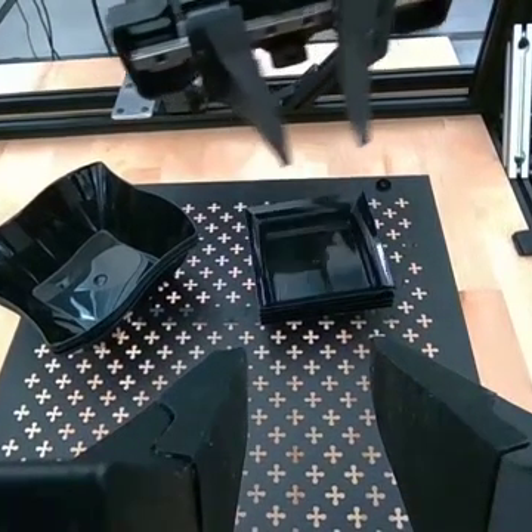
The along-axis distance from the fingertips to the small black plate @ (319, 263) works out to 12.4 cm.
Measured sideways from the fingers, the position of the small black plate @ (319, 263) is 1.9 cm to the right.
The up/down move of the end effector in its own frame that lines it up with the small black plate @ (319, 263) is 2.1 cm down.
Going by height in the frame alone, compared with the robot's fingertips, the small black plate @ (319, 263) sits higher.
